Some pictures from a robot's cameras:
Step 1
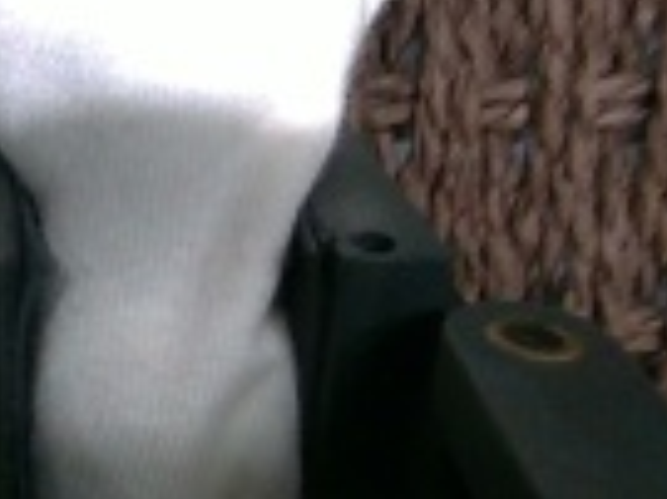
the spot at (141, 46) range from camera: 0.082 m
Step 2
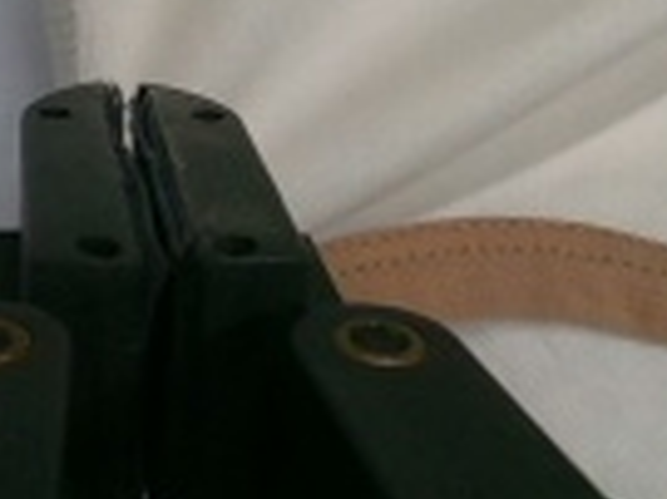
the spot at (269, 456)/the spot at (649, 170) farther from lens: The spot at (649, 170)
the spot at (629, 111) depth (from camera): 0.160 m
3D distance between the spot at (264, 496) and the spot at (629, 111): 0.096 m
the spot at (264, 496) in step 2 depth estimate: 0.084 m
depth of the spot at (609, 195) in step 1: 0.131 m
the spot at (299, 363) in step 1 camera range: 0.093 m
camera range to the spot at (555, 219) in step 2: 0.149 m
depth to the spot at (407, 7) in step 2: 0.138 m
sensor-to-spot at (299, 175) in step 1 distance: 0.091 m
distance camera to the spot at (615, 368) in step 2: 0.150 m
